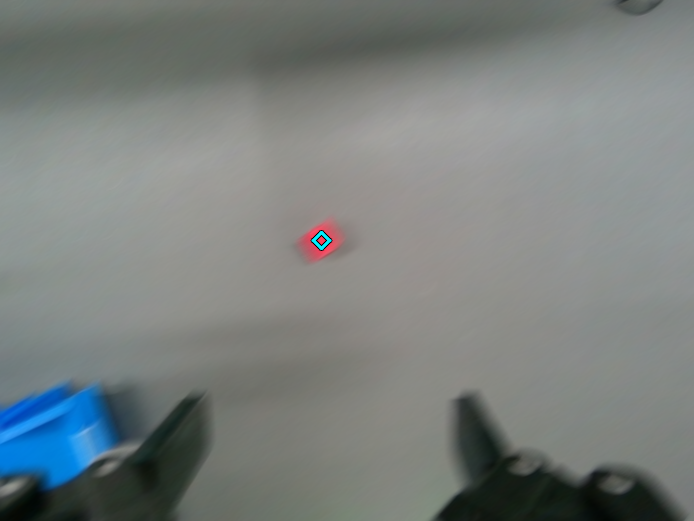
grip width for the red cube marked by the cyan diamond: 5 cm.
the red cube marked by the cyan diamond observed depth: 57 cm.
